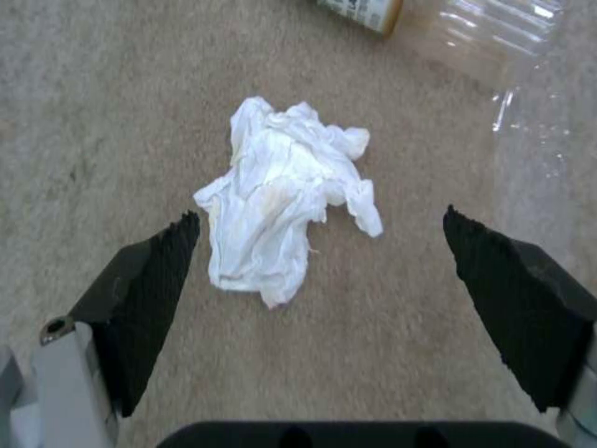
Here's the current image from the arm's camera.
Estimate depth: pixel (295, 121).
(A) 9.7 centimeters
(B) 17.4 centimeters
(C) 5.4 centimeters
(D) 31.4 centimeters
B
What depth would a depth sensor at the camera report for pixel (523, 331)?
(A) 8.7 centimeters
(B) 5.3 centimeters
A
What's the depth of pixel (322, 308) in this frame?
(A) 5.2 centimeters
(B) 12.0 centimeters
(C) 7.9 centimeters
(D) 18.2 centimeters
D
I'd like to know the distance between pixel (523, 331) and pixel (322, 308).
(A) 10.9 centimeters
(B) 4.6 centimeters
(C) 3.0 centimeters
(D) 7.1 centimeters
A
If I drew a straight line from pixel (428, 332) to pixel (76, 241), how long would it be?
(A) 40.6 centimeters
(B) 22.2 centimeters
B
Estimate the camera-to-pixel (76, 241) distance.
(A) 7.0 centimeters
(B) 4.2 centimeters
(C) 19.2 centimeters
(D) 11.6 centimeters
C
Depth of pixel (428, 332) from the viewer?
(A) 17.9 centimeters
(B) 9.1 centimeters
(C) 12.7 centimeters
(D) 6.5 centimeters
A
